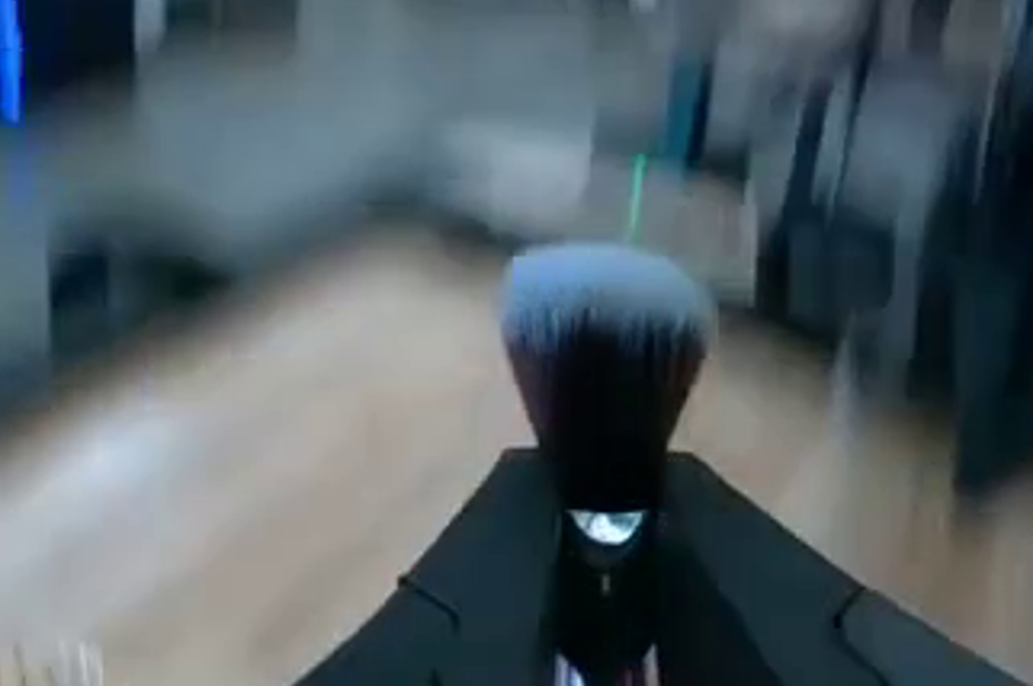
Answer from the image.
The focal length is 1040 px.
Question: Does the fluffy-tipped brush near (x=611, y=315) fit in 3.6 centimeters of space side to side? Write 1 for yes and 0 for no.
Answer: 1

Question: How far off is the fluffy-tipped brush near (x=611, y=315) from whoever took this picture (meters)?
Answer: Seen from the camera, the fluffy-tipped brush near (x=611, y=315) lies at a depth of 0.087 meters.

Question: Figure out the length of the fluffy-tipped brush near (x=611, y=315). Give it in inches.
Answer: The estimate for the length of the fluffy-tipped brush near (x=611, y=315) is 0.9 inches.

